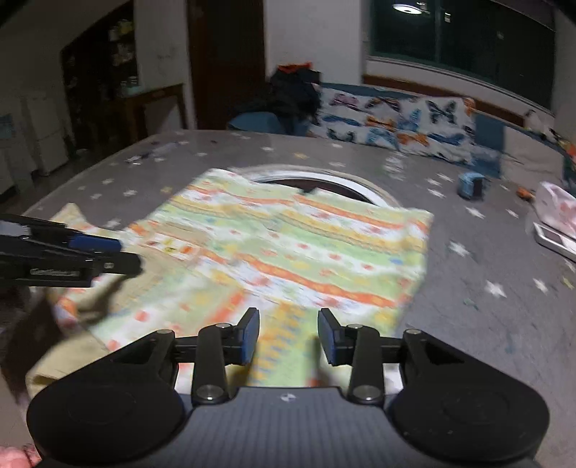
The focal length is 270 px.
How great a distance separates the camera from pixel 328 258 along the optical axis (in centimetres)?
26.0

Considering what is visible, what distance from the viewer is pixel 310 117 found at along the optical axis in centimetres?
176.1

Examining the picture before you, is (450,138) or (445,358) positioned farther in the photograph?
(450,138)

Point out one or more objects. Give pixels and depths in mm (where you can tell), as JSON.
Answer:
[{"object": "patterned garment", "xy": [288, 251], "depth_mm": 268}, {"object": "dark window", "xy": [464, 46]}]

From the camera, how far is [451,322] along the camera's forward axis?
19.0 cm

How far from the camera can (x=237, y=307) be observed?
0.196 m

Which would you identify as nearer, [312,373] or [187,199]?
[312,373]

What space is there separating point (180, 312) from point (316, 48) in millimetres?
2221

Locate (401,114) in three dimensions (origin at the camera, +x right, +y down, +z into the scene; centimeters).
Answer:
(77.7, -92.3, 154.7)

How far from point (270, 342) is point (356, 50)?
7.187ft

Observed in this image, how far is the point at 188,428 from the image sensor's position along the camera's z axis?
41 millimetres

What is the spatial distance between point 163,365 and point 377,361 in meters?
0.062

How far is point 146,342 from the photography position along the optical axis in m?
0.077

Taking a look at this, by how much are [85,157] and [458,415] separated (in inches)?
183.62

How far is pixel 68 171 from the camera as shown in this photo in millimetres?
2714

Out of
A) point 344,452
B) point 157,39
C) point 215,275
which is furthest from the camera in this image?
point 157,39

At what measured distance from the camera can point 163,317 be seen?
18.6 cm

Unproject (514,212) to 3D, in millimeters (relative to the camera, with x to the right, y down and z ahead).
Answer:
(398, -65, 341)
